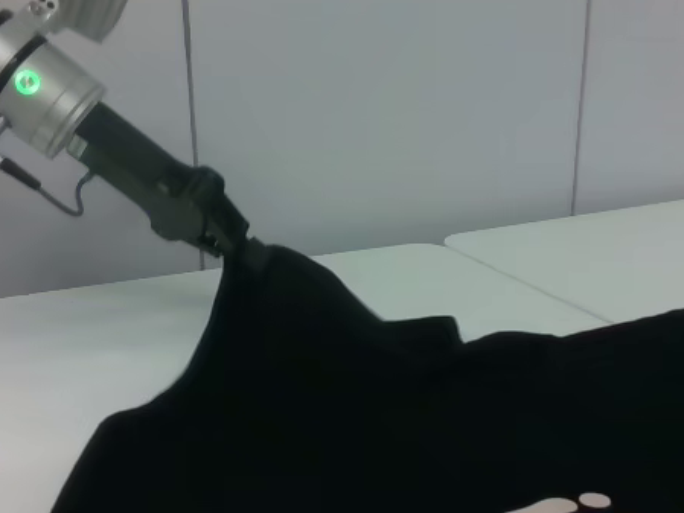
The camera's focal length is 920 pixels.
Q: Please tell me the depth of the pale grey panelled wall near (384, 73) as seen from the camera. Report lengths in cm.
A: Roughly 86.6 cm from the viewpoint.
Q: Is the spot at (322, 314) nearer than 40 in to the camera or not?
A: Yes.
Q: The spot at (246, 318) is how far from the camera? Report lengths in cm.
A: 60.2 cm, roughly.
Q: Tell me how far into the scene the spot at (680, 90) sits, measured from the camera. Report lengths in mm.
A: The spot at (680, 90) sits about 980 mm away.
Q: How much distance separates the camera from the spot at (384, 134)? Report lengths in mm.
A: Its depth is about 883 mm.
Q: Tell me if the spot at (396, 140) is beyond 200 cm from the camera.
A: No.
